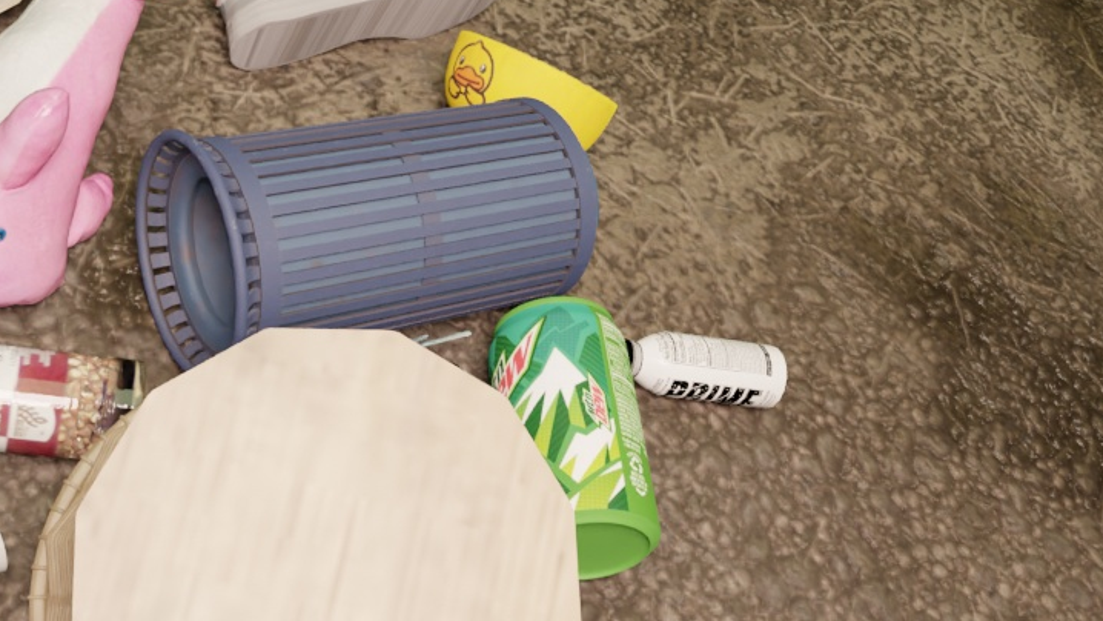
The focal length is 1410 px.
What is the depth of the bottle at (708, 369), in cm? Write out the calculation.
Edges: (630, 360), (787, 378)
Physical size ≈ 10.0 cm
Apparent size = √((787 − 630)² + (378 − 360)²) = 158 px
Distance = focal length × physical size ÷ apparent size = 1410 × 10.0 ÷ 158 = 89.2 cm
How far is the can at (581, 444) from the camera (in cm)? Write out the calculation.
Edges: (531, 300), (647, 555)
Physical size ≈ 16.0 cm
Apparent size = √((647 − 531)² + (555 − 300)²) = 280 px
Distance = focal length × physical size ÷ apparent size = 1410 × 16.0 ÷ 280 = 80.6 cm
